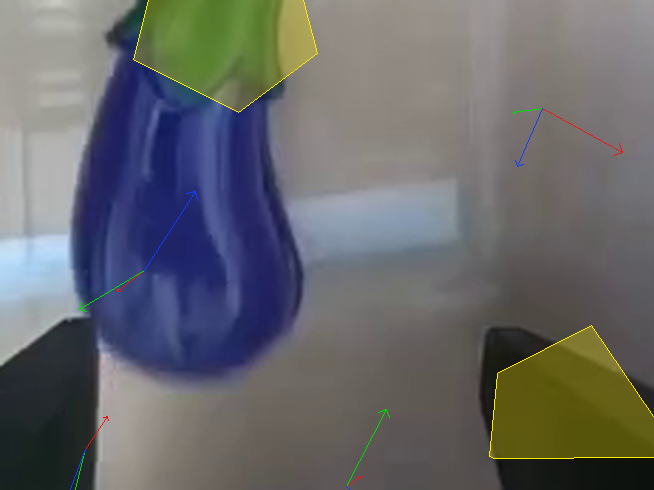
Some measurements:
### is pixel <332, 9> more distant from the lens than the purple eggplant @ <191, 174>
Yes.

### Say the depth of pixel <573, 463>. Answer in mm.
Looks like 92 millimeters.

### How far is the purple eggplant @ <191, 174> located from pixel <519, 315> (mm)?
~86 millimeters

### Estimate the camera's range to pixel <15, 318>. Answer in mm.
It's 180 millimeters away.

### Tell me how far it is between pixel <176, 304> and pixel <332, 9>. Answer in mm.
I'd say 64 millimeters.

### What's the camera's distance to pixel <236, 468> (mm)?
Close to 195 millimeters.

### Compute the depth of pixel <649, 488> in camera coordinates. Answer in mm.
Approximately 81 millimeters.

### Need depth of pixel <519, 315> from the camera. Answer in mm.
Around 190 millimeters.

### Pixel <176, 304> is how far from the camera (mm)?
That's 134 millimeters.

